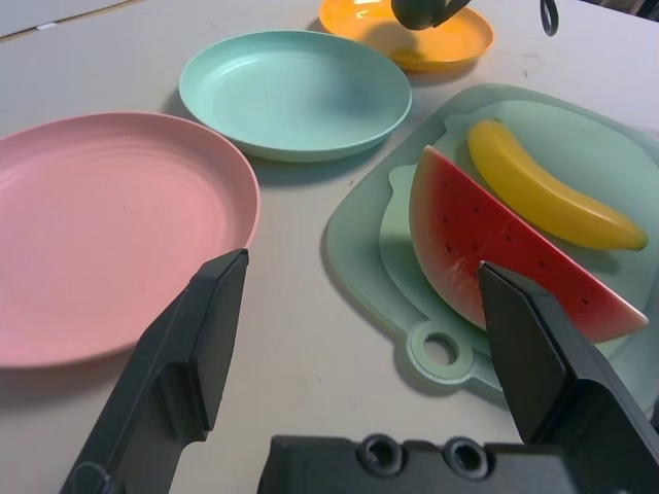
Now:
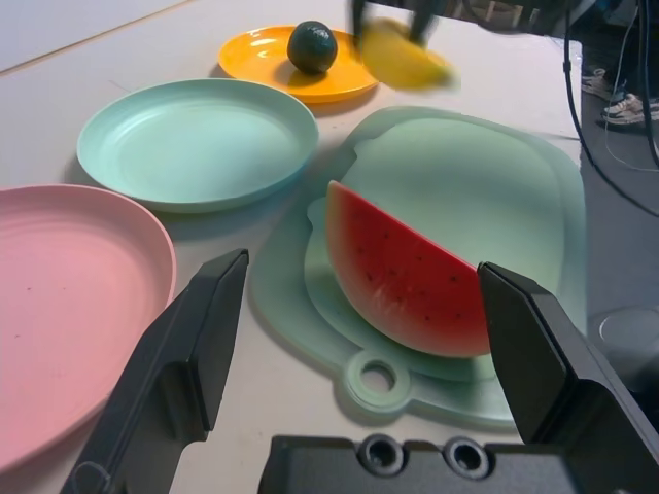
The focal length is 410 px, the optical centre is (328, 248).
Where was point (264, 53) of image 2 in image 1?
[363, 12]
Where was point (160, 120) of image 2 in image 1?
[256, 67]
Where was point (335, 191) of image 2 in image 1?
[429, 156]
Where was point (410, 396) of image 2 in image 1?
[470, 374]
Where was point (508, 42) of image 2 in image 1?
[632, 29]
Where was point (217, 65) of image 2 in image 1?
[317, 19]
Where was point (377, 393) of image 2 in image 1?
[437, 364]
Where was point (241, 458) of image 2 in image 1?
[298, 396]
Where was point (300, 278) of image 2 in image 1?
[374, 240]
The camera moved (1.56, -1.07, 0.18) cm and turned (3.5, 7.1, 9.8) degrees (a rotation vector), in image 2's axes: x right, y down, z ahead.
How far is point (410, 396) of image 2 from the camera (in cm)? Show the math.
Match in image 1: (470, 374)
Lens distortion: small
Corrected for the turn = (470, 374) rotated by (-3.5, -7.1, -9.8) degrees = (438, 375)
Shift in x = 438 - 410 = 28 px
Pixels from centre = 438 - 328 = 110 px
Depth = (focal length * move right - pixels from centre * move ahead) / shift = (410 * 1.56 - 110 * 0.18) / 28 = (639.6 - 19.8) / 28 = 619.8 / 28 = 22.1 cm
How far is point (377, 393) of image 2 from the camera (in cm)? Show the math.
Match in image 1: (437, 364)
Lens distortion: small
Corrected for the turn = (437, 364) rotated by (-3.5, -7.1, -9.8) degrees = (406, 372)
Shift in x = 406 - 377 = 29 px
Pixels from centre = 406 - 328 = 78 px
Depth = (focal length * move right - pixels from centre * move ahead) / shift = (410 * 1.56 - 78 * 0.18) / 29 = (639.6 - 14.04) / 29 = 625.56 / 29 = 21.6 cm
